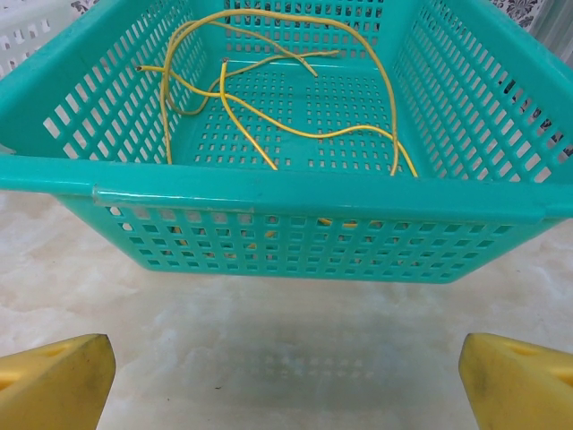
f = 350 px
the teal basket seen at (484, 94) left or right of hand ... Right.
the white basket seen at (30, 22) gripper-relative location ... 20.5 cm left, 9.2 cm up and 25.3 cm forward.
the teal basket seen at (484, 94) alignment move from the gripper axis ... 12.6 cm right and 4.7 cm up.
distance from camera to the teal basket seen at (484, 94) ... 22.2 cm.
